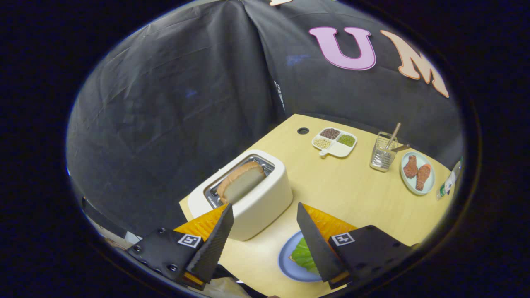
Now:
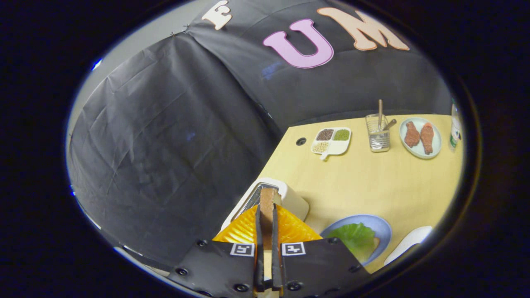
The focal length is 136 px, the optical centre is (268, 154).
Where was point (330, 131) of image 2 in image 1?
[336, 132]
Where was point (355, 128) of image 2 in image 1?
[361, 139]
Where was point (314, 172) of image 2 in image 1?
[306, 164]
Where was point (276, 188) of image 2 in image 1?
[271, 166]
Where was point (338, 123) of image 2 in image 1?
[346, 128]
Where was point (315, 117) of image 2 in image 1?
[324, 114]
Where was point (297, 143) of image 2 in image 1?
[298, 131]
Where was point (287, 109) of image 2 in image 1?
[301, 96]
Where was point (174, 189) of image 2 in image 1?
[152, 140]
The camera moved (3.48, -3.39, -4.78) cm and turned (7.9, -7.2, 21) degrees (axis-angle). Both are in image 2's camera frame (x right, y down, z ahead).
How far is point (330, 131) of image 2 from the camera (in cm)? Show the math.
In image 1: (336, 132)
Lens distortion: too large to triangulate
Depth by eye ≈ 55.4 cm
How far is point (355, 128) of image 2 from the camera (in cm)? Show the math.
In image 1: (361, 139)
Lens distortion: too large to triangulate
Depth by eye ≈ 50.2 cm
